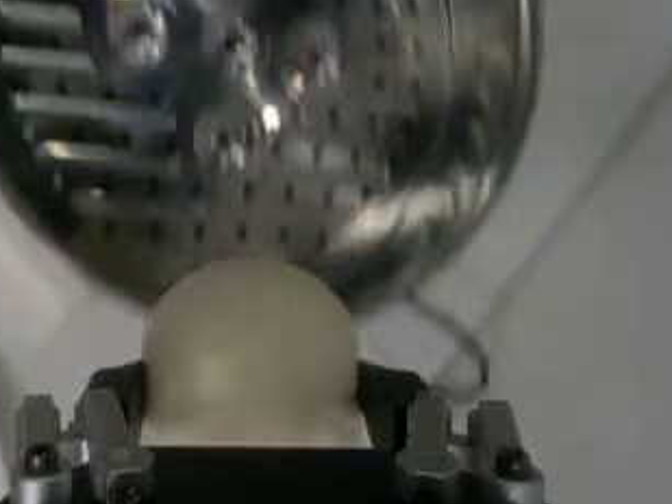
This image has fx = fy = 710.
- the spot at pixel x=75, y=322 vs the spot at pixel x=516, y=272 farther: spot at pixel x=516, y=272
- measured depth of the spot at pixel x=112, y=463 (centimetres): 14.4
- the spot at pixel x=25, y=77 depth estimate (centimetres): 34.3
- larger camera distance the spot at pixel x=305, y=457 or the spot at pixel x=649, y=18: spot at pixel x=649, y=18
- the spot at pixel x=494, y=426 distance from viewpoint (centimetres): 17.9
